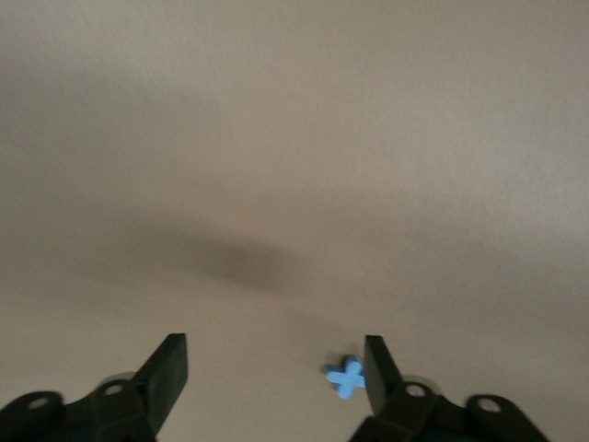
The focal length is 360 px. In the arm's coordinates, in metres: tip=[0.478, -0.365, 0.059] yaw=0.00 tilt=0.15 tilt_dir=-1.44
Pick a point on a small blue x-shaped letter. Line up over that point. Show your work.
Small blue x-shaped letter: pixel (348, 375)
Spot straight below the gripper: (279, 298)
Error right in the picture ≈ 0.044 m
Error up in the picture ≈ -0.053 m
Picture right, in the arm's axes = (cos(yaw), sin(yaw)) = (cos(0.00), sin(0.00)) = (1.000, 0.000)
Picture up, in the arm's axes = (-sin(yaw), cos(yaw)) = (0.000, 1.000)
Move = error right × picture right + error up × picture up = 0.044 × (1.000, 0.000) + (-0.053) × (0.000, 1.000) = (0.044, -0.053) m
New position = tip + move = (0.478, -0.365) + (0.044, -0.053) = (0.522, -0.418) m
Distance to move = √(0.044² + (-0.053)²) = 0.069 m
Lined up to begin with (within 0.02 m)? 0.069 ≥ 0.02, so no
